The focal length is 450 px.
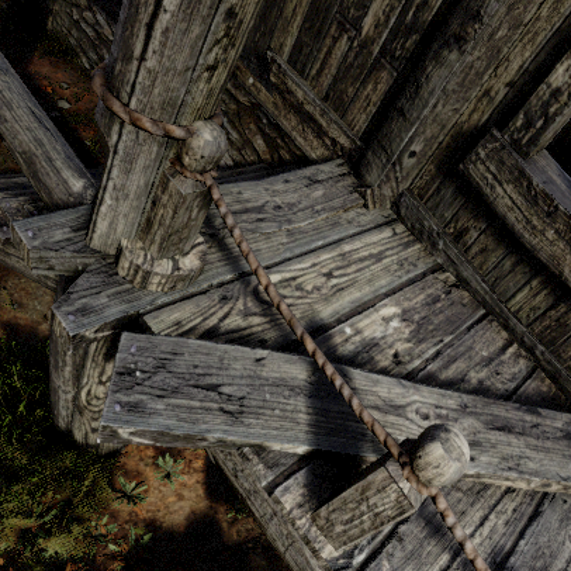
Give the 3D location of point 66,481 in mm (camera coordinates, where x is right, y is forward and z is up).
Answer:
(-1767, 3521, -1597)

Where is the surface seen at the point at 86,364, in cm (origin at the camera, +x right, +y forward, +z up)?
(-127, 287, -52)

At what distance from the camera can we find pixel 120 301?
2.20 metres

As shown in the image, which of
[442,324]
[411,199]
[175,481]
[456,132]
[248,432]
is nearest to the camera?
[248,432]

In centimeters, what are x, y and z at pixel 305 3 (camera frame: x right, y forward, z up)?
(17, 382, 215)

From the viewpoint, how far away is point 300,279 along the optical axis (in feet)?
9.19

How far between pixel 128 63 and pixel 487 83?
7.87ft

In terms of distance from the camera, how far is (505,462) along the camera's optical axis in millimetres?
2378

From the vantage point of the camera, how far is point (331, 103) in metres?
3.87

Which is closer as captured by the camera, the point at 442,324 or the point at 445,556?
the point at 445,556

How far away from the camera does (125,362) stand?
2001 millimetres

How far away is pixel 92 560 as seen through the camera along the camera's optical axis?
3.32 meters

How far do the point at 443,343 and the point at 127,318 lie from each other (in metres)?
1.99

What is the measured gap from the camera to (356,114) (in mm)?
3730

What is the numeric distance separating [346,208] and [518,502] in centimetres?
225

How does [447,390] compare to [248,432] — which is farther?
[447,390]

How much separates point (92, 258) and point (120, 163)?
539mm

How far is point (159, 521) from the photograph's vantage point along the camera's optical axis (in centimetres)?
368

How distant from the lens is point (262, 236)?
290 centimetres

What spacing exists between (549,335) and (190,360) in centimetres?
259

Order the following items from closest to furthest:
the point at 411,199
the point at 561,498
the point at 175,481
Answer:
the point at 561,498, the point at 411,199, the point at 175,481

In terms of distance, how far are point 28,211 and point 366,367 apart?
2065 mm

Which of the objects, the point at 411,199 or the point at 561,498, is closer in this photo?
the point at 561,498
